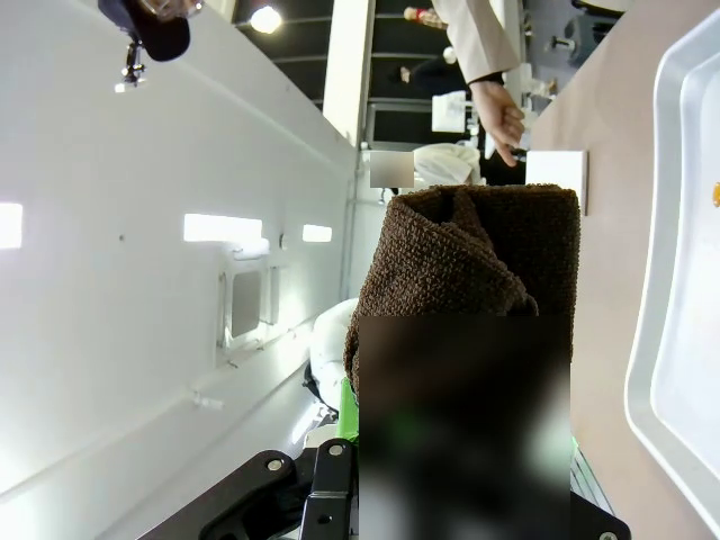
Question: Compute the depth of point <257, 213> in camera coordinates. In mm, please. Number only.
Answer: 3409

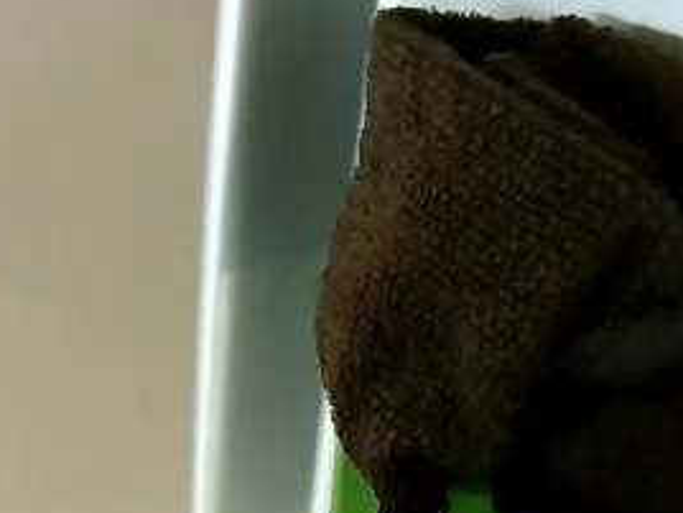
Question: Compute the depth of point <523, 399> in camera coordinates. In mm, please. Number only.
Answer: 111

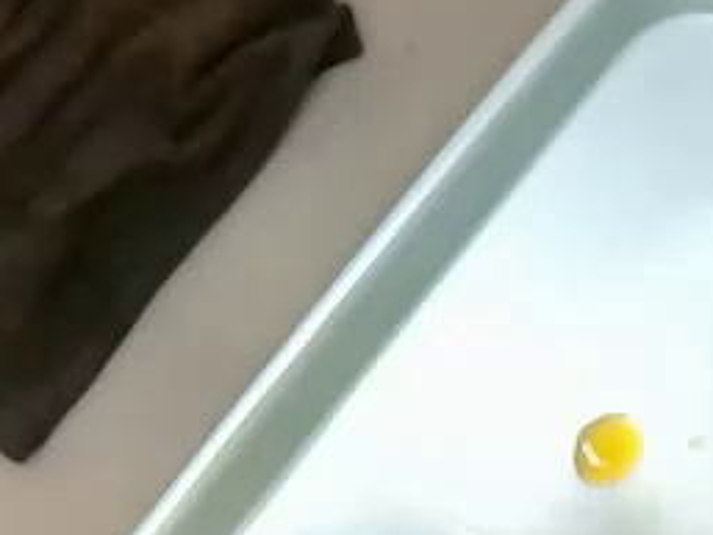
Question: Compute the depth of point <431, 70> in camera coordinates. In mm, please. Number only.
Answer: 265

